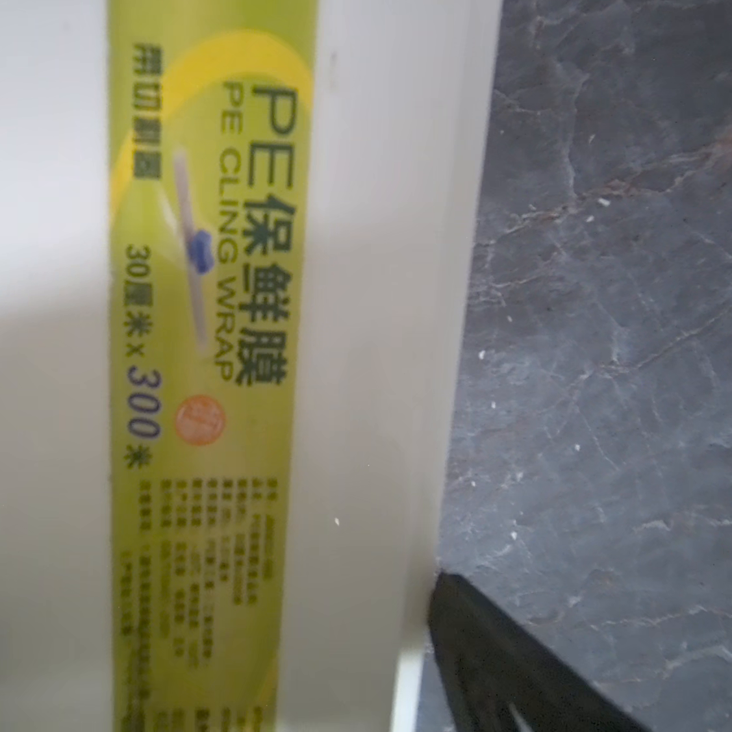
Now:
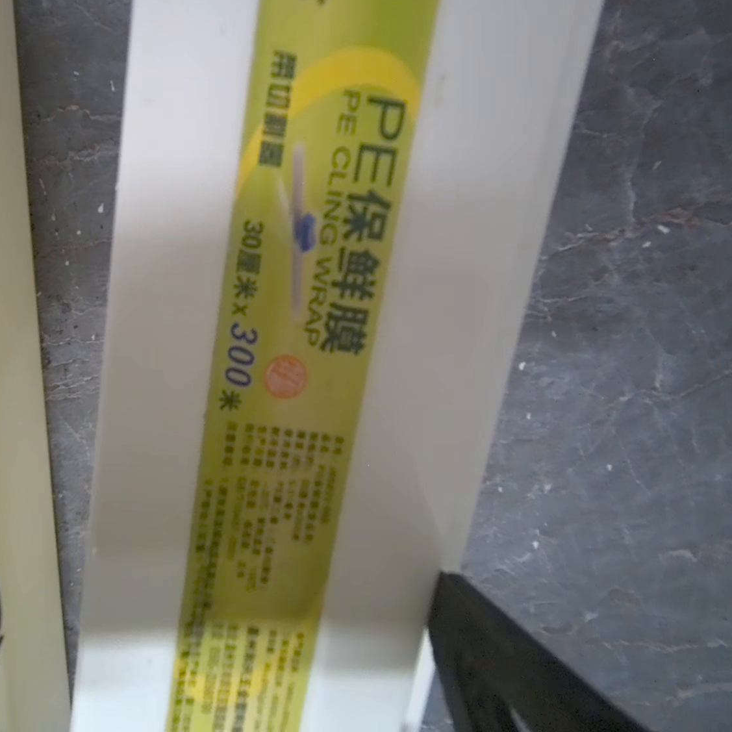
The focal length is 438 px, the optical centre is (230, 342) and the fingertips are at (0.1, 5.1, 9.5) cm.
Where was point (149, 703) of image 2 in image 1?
out of view
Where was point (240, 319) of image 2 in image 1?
[137, 361]
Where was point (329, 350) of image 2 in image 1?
[246, 383]
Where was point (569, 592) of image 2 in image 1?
[552, 579]
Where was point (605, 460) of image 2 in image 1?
[573, 440]
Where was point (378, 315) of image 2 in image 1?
[297, 336]
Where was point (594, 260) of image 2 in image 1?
[541, 239]
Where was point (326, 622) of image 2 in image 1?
[284, 690]
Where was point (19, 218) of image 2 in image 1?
out of view
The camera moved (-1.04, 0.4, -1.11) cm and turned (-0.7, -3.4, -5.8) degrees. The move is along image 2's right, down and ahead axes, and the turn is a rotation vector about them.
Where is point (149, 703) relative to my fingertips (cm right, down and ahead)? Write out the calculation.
Match in image 1: out of view, so can't triangulate
Estimated depth ~ 9.2 cm
Right of the camera ~ -1.7 cm
Down from the camera ~ 7.1 cm
From the fingertips = (right, down, depth) - fingertips = (-1.7, 7.1, 9.2) - (0.1, 5.1, 9.5) = (-1.8, 2.0, -0.3) cm
Between the fingers? maybe
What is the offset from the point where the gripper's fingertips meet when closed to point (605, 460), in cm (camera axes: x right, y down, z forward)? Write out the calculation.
Match in image 1: (573, 440)
Lens distortion: small, but non-square pixels can throw off triangulation
Estimated depth ~ 17.9 cm
Right of the camera ~ 15.4 cm
Down from the camera ~ 4.5 cm
From the fingertips = (right, down, depth) - fingertips = (15.4, 4.5, 17.9) - (0.1, 5.1, 9.5) = (15.3, -0.6, 8.4) cm
Between the fingers? no
